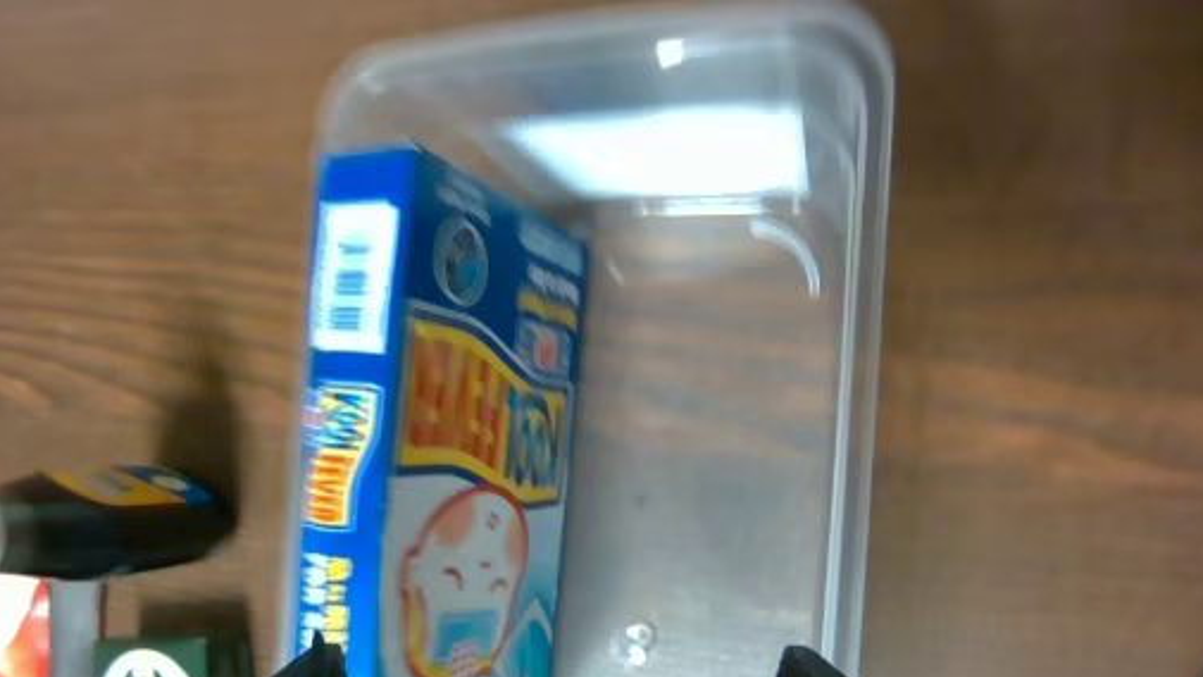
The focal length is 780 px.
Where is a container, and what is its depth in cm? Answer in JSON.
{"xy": [680, 127], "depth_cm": 19.6}
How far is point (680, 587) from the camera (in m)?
0.26
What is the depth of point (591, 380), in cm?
26.6
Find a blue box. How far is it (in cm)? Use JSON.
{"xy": [449, 287], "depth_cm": 18.9}
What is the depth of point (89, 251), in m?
0.35
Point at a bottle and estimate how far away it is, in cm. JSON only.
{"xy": [72, 525], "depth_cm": 25.7}
